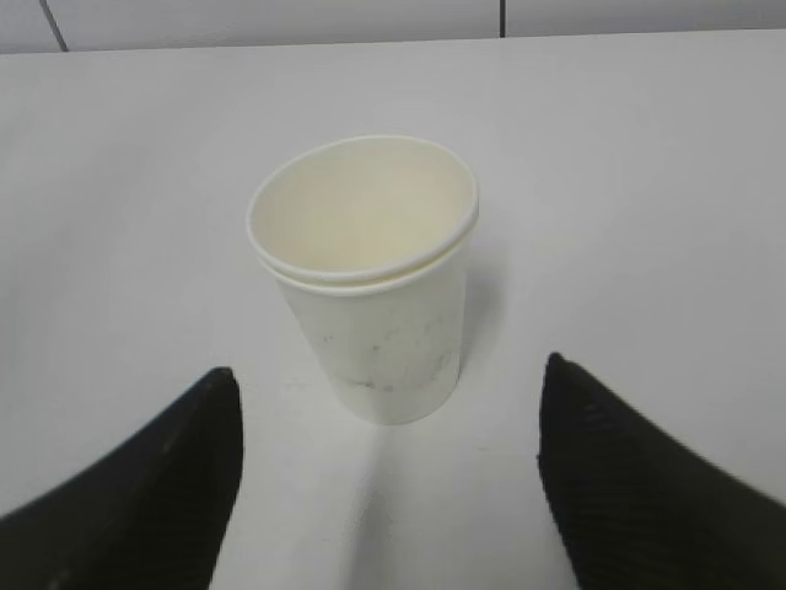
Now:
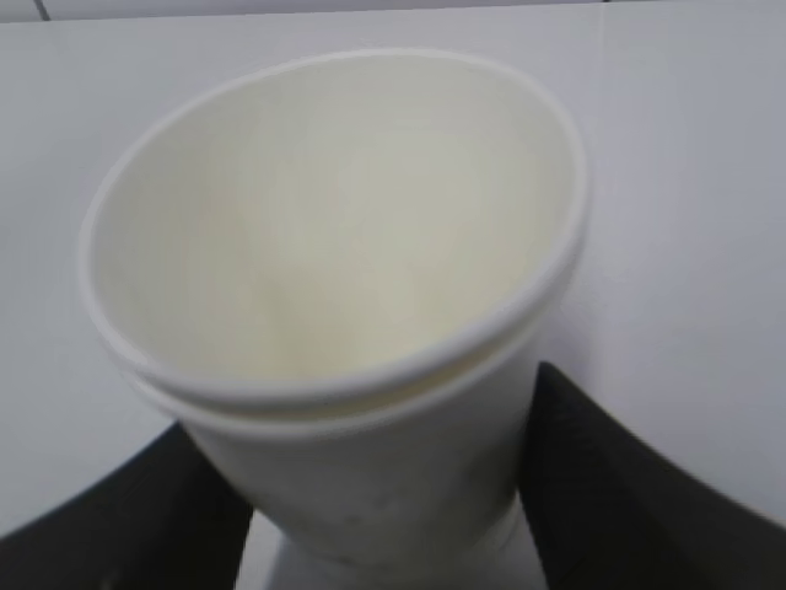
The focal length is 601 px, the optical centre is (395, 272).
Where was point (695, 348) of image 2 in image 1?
[526, 248]
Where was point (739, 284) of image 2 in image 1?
[554, 215]
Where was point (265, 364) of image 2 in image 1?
[300, 257]
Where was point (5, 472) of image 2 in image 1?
[147, 335]
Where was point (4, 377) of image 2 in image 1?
[128, 291]
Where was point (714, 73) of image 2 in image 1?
[564, 91]
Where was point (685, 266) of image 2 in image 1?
[527, 208]
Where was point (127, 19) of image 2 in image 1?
[136, 50]
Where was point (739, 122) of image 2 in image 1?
[573, 123]
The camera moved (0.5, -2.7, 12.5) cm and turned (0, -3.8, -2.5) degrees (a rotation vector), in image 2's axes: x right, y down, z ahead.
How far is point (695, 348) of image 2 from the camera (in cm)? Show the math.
Match in image 1: (526, 248)
Lens distortion: small
Corrected for the turn = (526, 248) rotated by (0, 3.8, 2.5) degrees = (569, 254)
Shift in x = 569 - 695 = -126 px
Pixels from centre = 569 - 395 = 174 px
Depth = (focal length · move right - pixels from centre · move ahead) / shift = (601 · 0.5 - 174 · 12.5) / (-126) = (300.5 - 2175) / (-126) = -1874.5 / (-126) = 14.9 cm
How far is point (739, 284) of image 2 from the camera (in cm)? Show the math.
Match in image 1: (554, 215)
Lens distortion: small
Corrected for the turn = (554, 215) rotated by (0, 3.8, 2.5) degrees = (600, 222)
Shift in x = 600 - 739 = -139 px
Pixels from centre = 600 - 395 = 205 px
Depth = (focal length · move right - pixels from centre · move ahead) / shift = (601 · 0.5 - 205 · 12.5) / (-139) = (300.5 - 2562.5) / (-139) = -2262 / (-139) = 16.3 cm
